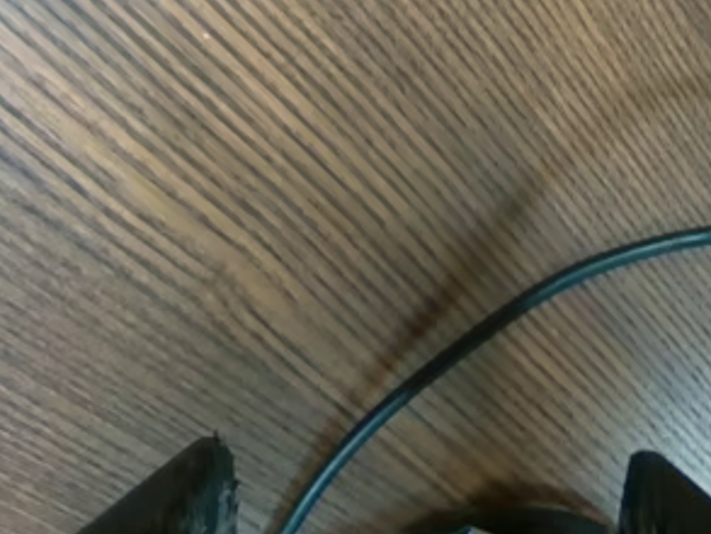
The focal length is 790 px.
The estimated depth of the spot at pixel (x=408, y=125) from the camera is 136 mm.
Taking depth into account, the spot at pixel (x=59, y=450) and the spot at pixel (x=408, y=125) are 82 mm apart.
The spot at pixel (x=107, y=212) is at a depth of 130 mm.
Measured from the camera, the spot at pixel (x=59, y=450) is 143 mm away.
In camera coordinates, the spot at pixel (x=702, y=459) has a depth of 182 mm.
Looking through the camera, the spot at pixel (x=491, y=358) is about 157 mm away.
